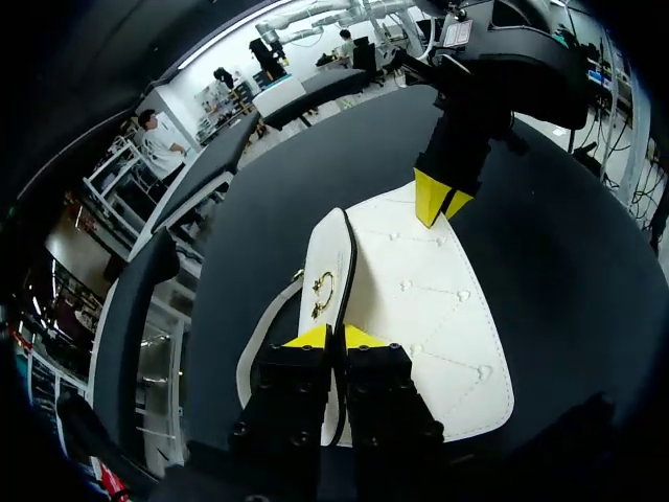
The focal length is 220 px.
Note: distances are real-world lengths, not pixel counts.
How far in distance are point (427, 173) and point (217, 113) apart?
5906mm

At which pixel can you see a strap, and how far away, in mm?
(255,339), 241 mm

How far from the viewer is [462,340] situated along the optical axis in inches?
4.41

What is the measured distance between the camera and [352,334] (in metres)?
0.102

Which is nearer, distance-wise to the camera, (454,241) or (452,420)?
(452,420)

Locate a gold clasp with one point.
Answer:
(329, 290)

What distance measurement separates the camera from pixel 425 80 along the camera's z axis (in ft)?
0.355

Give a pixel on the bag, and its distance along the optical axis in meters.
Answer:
[418, 283], 0.137 meters

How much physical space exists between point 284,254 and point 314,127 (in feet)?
1.594

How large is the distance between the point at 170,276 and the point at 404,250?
1102 millimetres

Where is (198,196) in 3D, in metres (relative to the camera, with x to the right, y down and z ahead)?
(-0.711, -0.275, 0.977)

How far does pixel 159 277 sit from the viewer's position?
0.751m

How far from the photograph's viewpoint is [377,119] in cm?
46.0

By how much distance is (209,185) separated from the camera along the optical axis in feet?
3.128

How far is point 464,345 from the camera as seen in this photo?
110 millimetres

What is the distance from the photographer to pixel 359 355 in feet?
0.270

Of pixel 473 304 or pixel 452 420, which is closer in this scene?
pixel 452 420

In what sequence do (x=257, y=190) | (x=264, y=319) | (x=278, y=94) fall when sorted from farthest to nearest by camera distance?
(x=278, y=94), (x=257, y=190), (x=264, y=319)

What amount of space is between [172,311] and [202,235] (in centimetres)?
122.8

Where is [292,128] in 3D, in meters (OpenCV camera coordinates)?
(-0.289, -0.829, 1.343)
